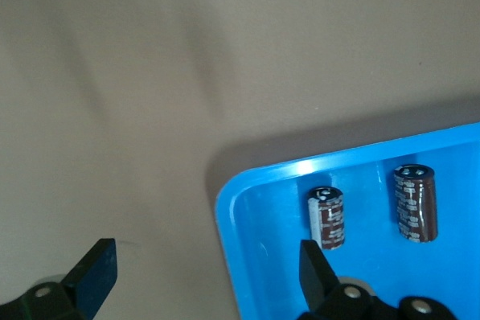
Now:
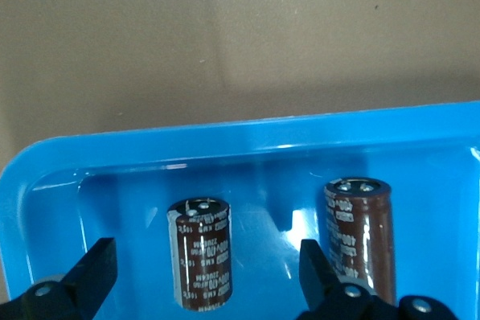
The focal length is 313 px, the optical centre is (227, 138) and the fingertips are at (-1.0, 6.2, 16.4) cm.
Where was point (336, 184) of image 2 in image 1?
[400, 170]
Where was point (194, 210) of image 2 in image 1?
[323, 196]
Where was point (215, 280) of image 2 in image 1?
[339, 232]
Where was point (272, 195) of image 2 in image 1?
[362, 181]
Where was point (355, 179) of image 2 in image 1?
[410, 165]
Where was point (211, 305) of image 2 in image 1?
[337, 245]
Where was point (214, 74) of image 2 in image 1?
[324, 115]
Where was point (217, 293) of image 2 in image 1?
[341, 239]
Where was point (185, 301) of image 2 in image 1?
[323, 245]
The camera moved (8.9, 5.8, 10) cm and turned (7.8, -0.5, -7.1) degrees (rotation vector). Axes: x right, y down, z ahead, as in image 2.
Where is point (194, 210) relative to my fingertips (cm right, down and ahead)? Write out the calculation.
In image 1: (323, 196)
Lens distortion: small
Without the rotation = (323, 196) rotated by (-7.8, 0.5, 7.1) degrees = (319, 254)
Parallax in x = 319 - 194 = 125 px
Pixels from centre = 319 - 227 = 92 px
Depth = (focal length × move right - pixels from centre × move ahead) / parallax = (313 × 8.9 - 92 × 10) / 125 = (2785.7 - 920) / 125 = 1865.7 / 125 = 14.9 cm
Right of the camera = (x - centre x) × depth / focal length = (194 - 227) × 14.9 / 313 = -1.6 cm
Down from the camera = (y - centre y) × depth / focal length = (210 - 138) × 14.9 / 313 = 3.4 cm
Offset = (right, down, depth) - fingertips = (-1.6, 3.4, 14.9) - (-1.0, 6.2, 16.4) = (-0.6, -2.8, -1.5) cm
Between the fingers? no
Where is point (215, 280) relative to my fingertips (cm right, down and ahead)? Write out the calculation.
In image 1: (339, 232)
Lens distortion: small
Without the rotation = (339, 232) rotated by (-7.8, 0.5, 7.1) degrees = (332, 295)
Parallax in x = 332 - 215 = 117 px
Pixels from centre = 332 - 227 = 105 px
Depth = (focal length × move right - pixels from centre × move ahead) / parallax = (313 × 8.9 - 105 × 10) / 117 = (2785.7 - 1050) / 117 = 1735.7 / 117 = 14.8 cm
Right of the camera = (x - centre x) × depth / focal length = (215 - 227) × 14.8 / 313 = -0.6 cm
Down from the camera = (y - centre y) × depth / focal length = (280 - 138) × 14.8 / 313 = 6.7 cm
Offset = (right, down, depth) - fingertips = (-0.6, 6.7, 14.8) - (-1.0, 6.2, 16.4) = (0.4, 0.5, -1.6) cm
Between the fingers? yes
